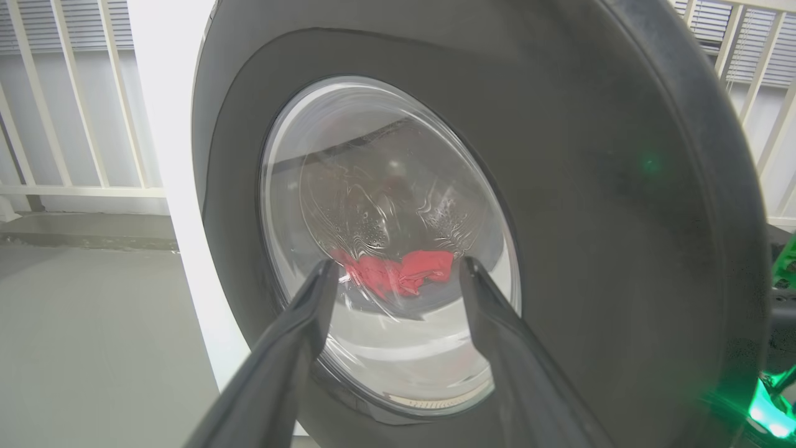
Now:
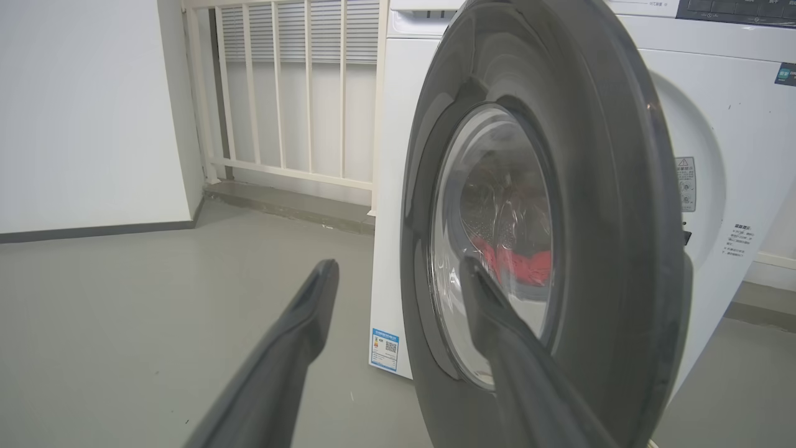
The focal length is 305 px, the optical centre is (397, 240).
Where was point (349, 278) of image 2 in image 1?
hidden
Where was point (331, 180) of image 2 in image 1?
hidden
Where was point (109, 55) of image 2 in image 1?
out of view
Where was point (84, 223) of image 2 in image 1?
out of view
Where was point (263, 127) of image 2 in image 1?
[66, 138]
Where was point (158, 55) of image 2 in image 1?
out of view
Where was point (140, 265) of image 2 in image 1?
out of view
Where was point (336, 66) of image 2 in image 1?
hidden
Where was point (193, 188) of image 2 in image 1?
out of view
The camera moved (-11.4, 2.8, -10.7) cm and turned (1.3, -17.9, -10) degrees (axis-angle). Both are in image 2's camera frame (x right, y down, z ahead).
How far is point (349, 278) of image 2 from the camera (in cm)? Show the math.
In image 1: hidden, so can't triangulate
Depth ≈ 114.4 cm
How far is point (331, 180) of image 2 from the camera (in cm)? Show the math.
In image 1: hidden, so can't triangulate
Depth ≈ 155.7 cm
